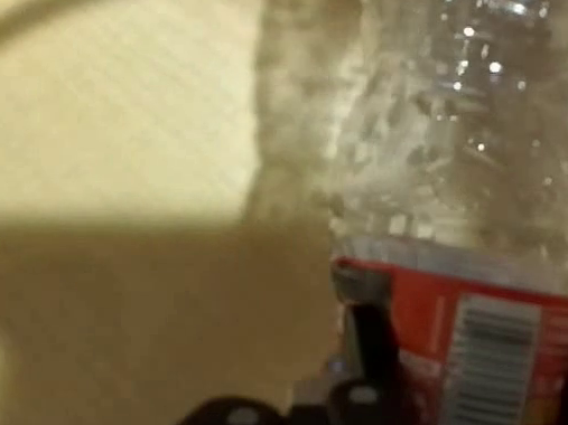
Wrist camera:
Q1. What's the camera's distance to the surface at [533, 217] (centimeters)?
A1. 15.3 cm

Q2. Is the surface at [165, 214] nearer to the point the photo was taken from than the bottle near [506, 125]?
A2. no

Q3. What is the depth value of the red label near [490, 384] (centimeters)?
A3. 14.2 cm

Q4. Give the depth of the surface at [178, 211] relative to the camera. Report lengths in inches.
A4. 12.8 in

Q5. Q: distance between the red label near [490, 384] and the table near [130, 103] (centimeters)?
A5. 21.7 cm

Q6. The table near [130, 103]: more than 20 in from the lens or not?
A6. no

